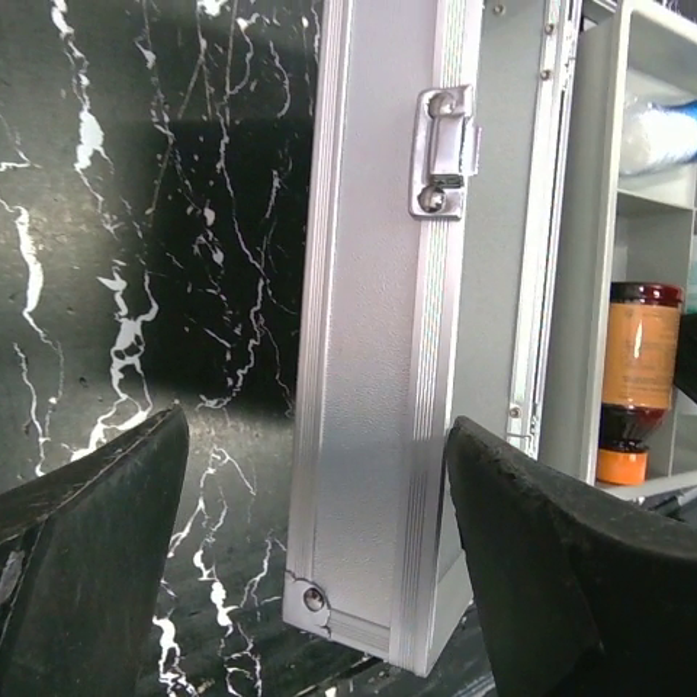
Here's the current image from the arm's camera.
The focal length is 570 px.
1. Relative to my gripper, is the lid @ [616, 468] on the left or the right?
right
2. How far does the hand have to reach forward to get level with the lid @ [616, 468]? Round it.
~5 cm
